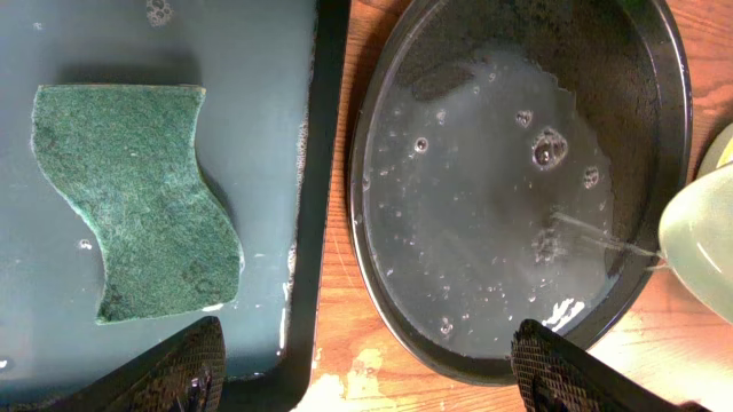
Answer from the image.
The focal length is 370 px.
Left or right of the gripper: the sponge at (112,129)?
Left
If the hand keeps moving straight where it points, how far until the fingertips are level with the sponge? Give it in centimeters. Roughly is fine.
~11 centimetres
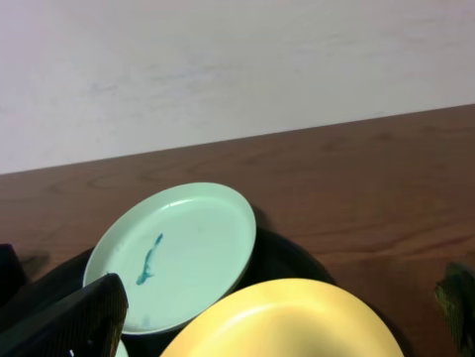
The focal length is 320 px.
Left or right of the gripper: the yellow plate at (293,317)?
Right
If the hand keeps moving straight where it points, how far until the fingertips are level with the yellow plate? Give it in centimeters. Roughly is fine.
~11 centimetres
